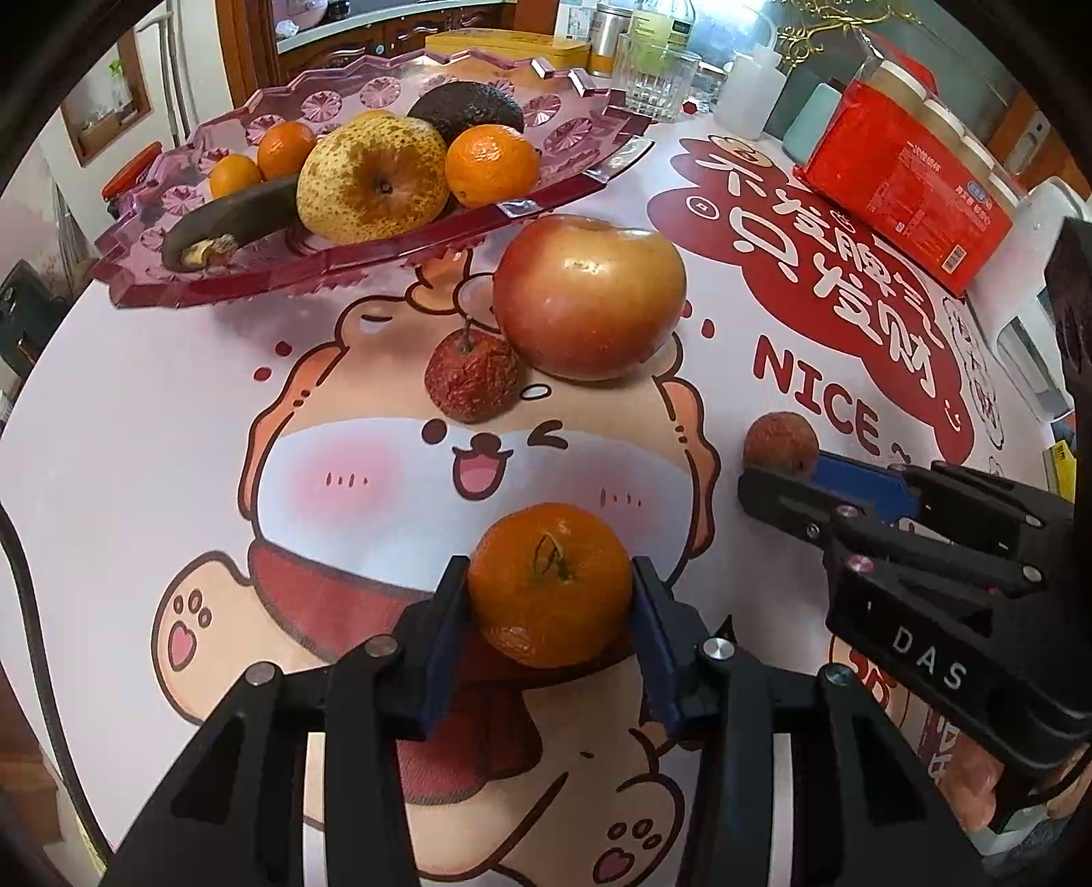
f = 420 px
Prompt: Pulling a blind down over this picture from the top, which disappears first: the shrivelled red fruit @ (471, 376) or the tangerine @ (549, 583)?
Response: the shrivelled red fruit

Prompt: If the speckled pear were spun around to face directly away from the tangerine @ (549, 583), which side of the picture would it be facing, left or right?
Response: left

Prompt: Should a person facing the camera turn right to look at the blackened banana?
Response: yes

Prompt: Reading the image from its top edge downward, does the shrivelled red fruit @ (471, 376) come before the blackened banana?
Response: no

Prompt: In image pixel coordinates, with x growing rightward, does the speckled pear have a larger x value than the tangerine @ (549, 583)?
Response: no

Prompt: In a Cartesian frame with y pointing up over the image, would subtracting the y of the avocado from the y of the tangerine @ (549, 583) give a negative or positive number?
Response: negative

